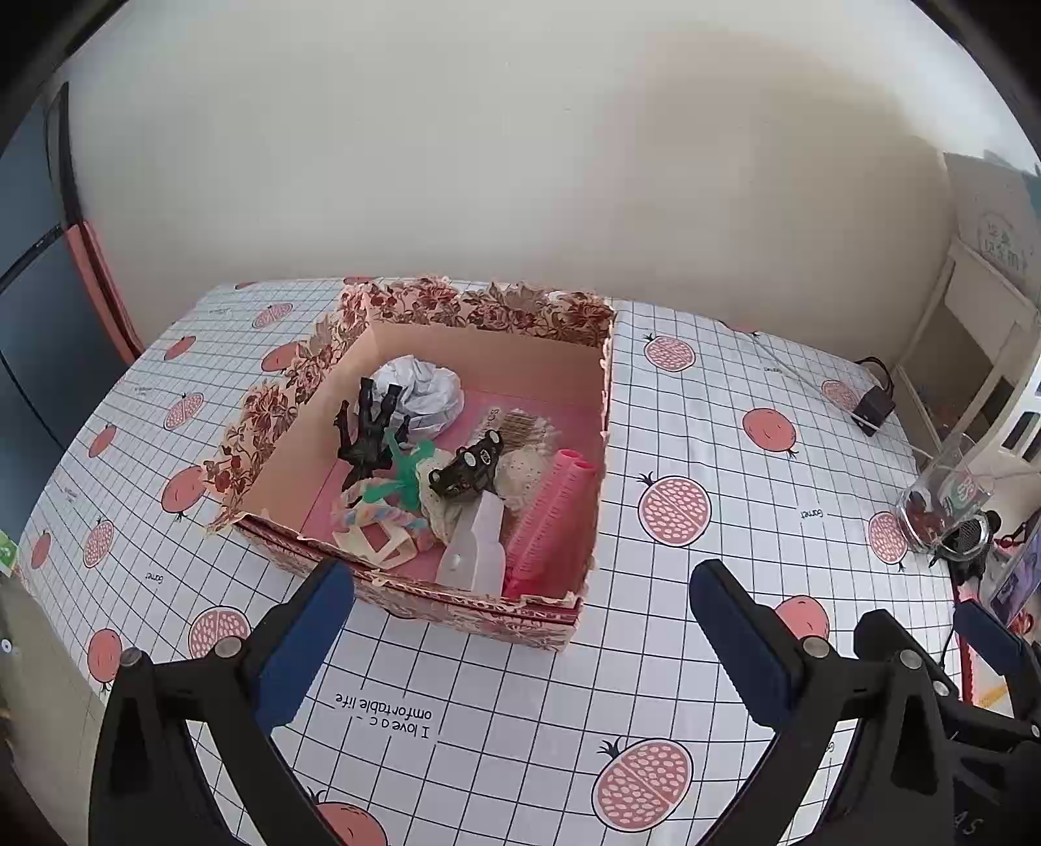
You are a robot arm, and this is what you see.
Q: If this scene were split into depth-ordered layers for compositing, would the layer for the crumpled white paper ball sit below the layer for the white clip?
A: yes
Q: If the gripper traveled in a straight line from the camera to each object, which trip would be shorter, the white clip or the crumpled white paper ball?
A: the white clip
